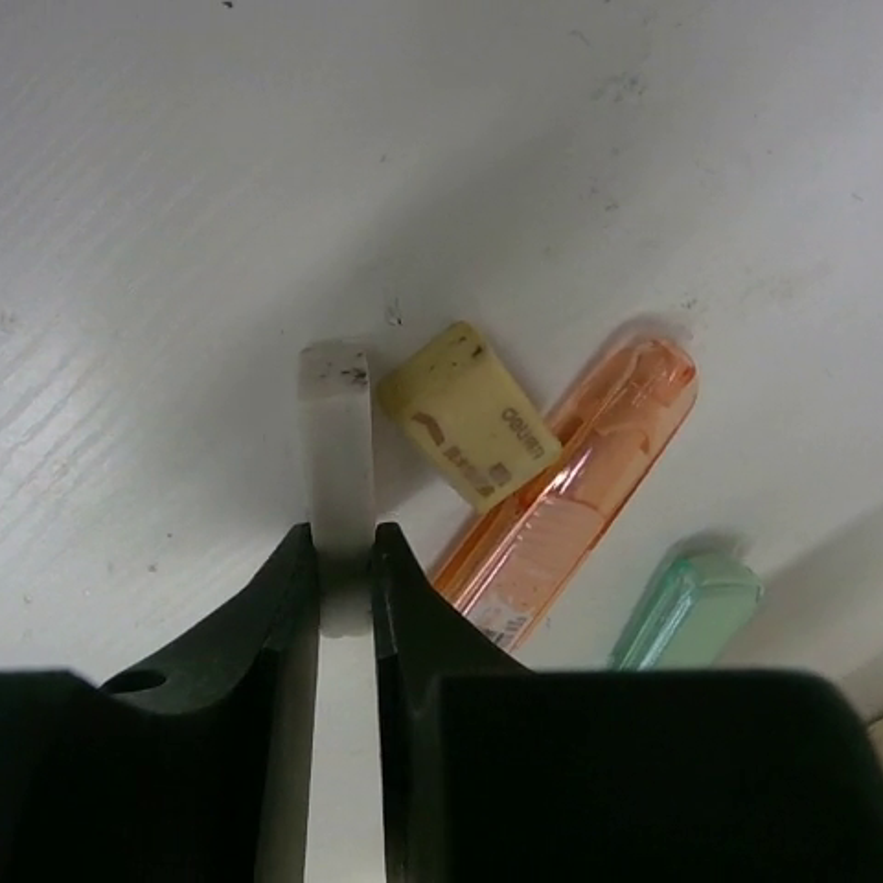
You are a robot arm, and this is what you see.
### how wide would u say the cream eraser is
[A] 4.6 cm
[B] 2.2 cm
B

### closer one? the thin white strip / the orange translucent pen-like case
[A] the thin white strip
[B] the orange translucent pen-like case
A

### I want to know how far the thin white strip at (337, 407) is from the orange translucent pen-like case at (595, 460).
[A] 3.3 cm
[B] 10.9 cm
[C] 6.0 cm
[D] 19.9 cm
C

